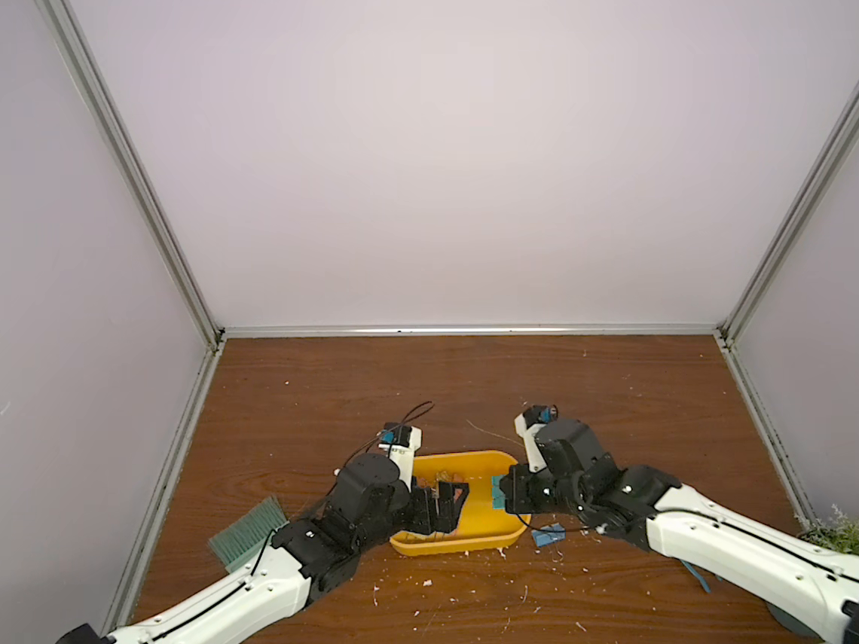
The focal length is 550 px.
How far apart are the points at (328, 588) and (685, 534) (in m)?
0.373
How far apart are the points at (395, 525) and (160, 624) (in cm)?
29.3
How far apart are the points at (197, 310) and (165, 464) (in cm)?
34.0
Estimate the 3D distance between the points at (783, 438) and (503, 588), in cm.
67.6
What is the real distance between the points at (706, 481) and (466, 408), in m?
0.466
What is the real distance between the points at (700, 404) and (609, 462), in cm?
58.1
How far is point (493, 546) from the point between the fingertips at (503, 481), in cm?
14.2
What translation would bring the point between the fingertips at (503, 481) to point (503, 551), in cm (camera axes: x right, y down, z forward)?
0.9, 13.1, 7.9
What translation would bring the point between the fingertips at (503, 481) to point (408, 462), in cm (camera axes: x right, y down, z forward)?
-14.0, -4.4, -10.0
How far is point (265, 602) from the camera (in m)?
0.525
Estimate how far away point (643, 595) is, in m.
0.861
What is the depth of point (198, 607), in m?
0.490
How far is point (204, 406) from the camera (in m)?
1.120
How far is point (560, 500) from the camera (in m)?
0.676
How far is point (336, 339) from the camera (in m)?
1.236
